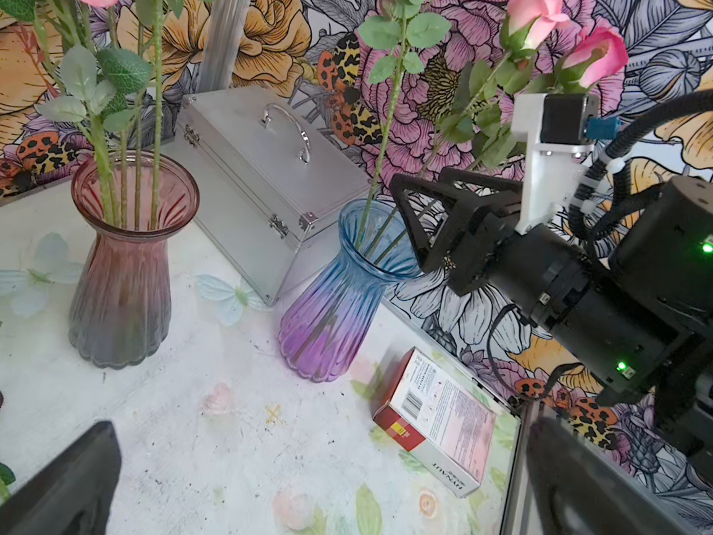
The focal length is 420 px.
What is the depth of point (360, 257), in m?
0.400
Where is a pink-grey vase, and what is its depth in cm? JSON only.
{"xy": [121, 306], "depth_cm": 39.8}
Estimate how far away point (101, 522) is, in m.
0.086
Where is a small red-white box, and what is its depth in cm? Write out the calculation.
Pixel: (429, 414)
Opposite edges: (412, 455), (468, 391)
Apparent span = sqrt((468 - 412)^2 + (455 - 391)^2) = 85 px
True span: about 11.2 cm
Depth = focal length * true span / apparent span = 420 * 11.2 / 85 = 55.3 cm
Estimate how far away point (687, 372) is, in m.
0.234
